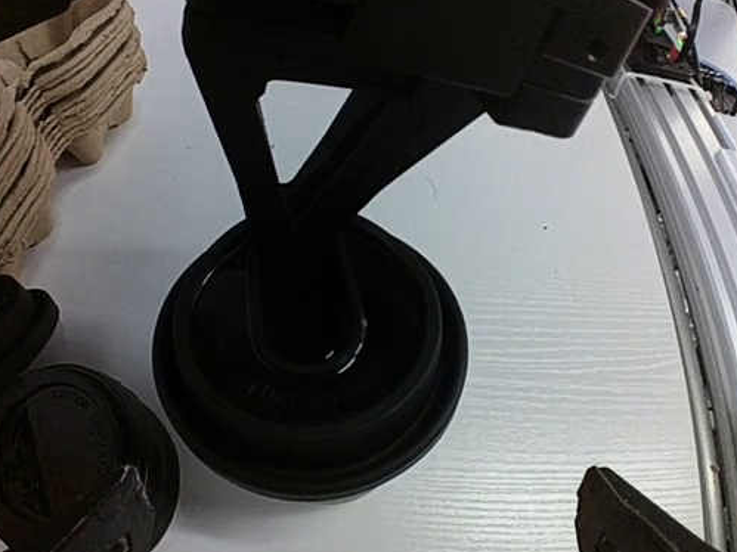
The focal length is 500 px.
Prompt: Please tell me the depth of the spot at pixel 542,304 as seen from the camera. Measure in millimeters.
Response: 261 mm.

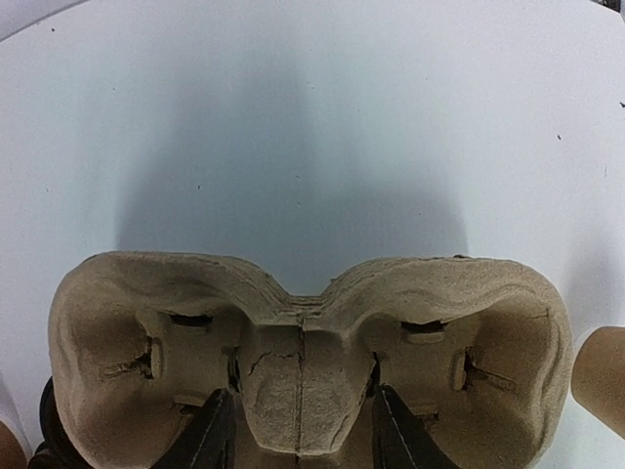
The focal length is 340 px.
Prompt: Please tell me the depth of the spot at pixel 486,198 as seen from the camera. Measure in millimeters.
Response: 198 mm.

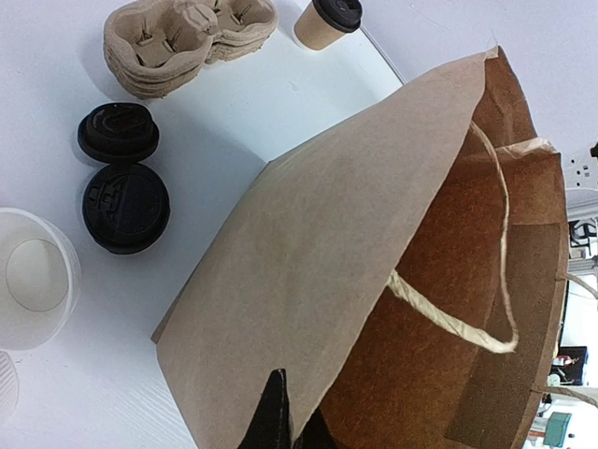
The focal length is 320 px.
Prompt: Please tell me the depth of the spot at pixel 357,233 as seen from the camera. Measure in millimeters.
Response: 97 mm.

